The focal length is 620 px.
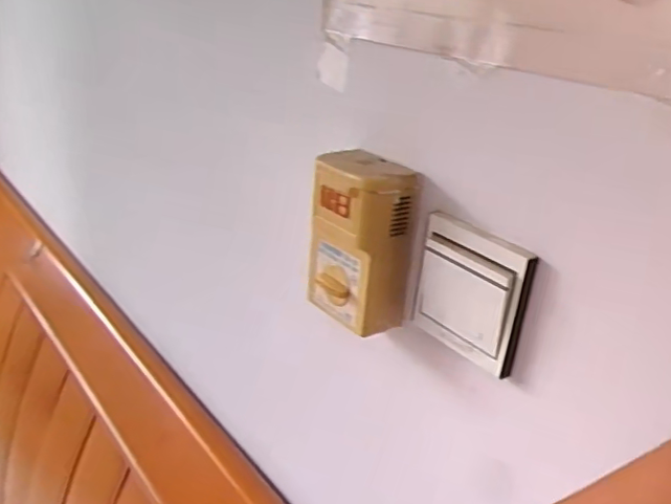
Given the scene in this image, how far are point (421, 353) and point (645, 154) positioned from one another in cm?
60.3

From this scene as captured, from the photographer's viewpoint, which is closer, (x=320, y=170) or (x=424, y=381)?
(x=320, y=170)

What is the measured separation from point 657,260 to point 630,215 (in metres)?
0.03

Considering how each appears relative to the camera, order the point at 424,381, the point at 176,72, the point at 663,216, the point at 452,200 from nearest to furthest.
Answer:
1. the point at 663,216
2. the point at 452,200
3. the point at 424,381
4. the point at 176,72

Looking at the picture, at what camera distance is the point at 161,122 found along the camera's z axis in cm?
132.1

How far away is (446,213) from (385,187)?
0.05 metres

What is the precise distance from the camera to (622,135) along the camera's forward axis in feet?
1.05

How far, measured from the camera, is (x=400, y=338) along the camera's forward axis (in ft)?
2.88

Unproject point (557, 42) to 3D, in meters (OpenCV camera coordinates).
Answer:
(0.125, -0.118, 0.339)

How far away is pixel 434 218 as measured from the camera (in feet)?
1.38

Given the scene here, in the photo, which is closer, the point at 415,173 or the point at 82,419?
the point at 415,173

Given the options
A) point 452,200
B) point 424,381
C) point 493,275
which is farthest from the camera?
point 424,381

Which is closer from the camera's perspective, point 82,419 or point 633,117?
point 633,117

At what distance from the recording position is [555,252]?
0.37 meters

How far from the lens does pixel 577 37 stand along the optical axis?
1.078ft

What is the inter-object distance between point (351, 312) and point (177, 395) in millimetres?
460

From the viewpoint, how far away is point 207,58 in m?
1.43

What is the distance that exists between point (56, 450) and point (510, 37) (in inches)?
39.02

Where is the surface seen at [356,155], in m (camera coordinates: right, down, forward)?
(0.016, -0.073, 0.463)

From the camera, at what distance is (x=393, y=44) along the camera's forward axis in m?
0.43

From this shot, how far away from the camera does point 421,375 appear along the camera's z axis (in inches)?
35.08

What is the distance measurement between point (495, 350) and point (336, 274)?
0.13 metres

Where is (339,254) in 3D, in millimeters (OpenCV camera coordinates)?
(3, 2, 459)
